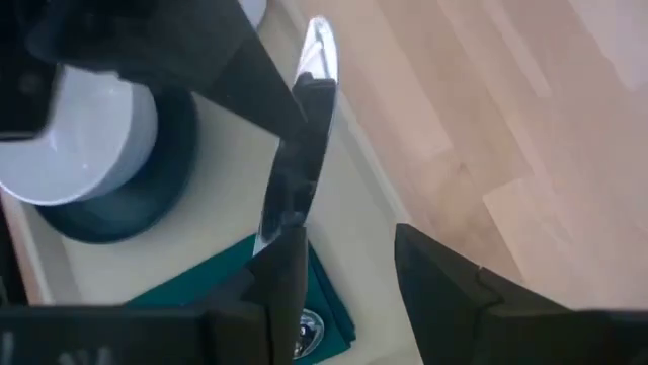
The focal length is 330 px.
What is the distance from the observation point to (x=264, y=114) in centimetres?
12.0

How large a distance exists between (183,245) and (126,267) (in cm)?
7.0

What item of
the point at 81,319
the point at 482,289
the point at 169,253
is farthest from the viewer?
the point at 169,253

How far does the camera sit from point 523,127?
27.4 cm

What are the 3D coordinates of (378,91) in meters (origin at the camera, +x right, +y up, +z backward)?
(0.052, 0.084, -0.301)

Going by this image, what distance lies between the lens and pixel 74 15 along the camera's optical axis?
92 mm

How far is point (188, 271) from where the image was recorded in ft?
1.044

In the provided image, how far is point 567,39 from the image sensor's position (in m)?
0.273

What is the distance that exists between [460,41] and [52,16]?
0.293 m

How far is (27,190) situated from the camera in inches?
10.91

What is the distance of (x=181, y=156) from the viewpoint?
1.006 ft

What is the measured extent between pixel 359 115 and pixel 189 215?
19.4 centimetres

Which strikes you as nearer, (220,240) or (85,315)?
(85,315)

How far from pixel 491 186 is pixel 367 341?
0.171m

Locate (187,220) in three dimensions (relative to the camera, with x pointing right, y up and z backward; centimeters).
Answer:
(-13.4, -3.8, -32.6)

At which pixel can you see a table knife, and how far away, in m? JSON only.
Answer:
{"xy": [295, 163], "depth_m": 0.131}

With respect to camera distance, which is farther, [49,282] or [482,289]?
[49,282]

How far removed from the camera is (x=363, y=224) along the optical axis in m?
0.292
